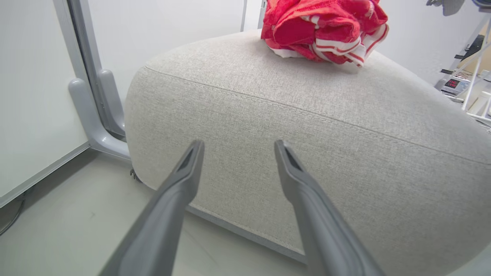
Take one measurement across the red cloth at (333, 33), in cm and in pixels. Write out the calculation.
True size ≈ 17.0 cm
Opposite edges: (261, 33), (387, 33)
Size in the image = 387 - 261 = 126 px
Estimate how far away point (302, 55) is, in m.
0.29
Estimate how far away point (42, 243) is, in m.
0.34
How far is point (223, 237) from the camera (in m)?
0.41
